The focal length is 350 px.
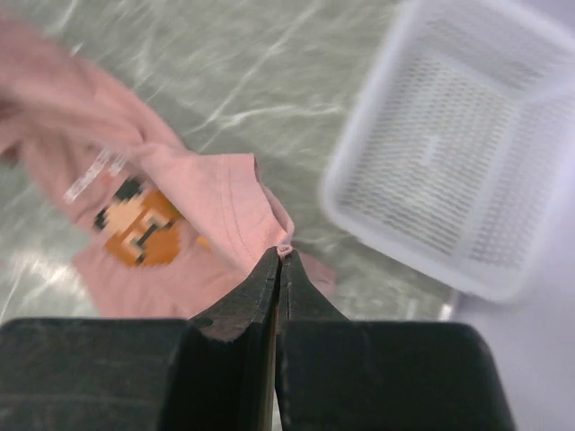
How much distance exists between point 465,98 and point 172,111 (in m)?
0.426

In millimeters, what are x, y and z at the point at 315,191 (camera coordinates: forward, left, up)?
(488, -30, 30)

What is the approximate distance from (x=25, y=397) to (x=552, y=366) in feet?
1.471

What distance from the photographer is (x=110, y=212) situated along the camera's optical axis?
1.465 ft

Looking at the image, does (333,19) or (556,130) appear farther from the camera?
(333,19)

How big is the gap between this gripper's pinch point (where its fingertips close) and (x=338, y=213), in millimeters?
240

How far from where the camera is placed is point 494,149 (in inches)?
20.49

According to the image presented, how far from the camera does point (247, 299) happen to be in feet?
0.296

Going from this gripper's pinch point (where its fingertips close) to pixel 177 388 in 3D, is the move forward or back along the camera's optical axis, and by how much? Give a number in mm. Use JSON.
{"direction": "back", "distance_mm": 116}

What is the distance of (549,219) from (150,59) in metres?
0.545

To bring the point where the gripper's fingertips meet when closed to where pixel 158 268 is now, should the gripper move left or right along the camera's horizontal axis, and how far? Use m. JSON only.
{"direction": "left", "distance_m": 0.168}

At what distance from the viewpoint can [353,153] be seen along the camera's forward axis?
1.618 ft

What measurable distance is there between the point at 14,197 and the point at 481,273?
0.597 metres

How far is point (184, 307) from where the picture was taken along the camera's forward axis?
451 mm

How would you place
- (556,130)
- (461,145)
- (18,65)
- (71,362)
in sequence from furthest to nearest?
(461,145)
(556,130)
(18,65)
(71,362)

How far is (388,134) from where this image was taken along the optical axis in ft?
1.651

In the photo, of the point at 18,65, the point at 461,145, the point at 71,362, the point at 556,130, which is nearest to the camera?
the point at 71,362

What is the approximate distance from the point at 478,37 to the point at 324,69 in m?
0.212

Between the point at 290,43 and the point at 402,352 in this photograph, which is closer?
the point at 402,352

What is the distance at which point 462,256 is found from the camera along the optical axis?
49.5 cm

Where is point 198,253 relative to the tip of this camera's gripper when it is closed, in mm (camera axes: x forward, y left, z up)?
(311, 120, -34)

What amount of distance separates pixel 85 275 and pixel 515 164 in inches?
23.27

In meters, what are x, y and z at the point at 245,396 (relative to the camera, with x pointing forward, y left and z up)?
(0.061, 0.008, -0.032)

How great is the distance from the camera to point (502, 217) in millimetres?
467

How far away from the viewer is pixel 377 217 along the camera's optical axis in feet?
1.606

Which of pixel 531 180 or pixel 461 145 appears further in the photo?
pixel 461 145

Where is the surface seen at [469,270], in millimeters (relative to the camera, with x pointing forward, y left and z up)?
(466, -233, -76)
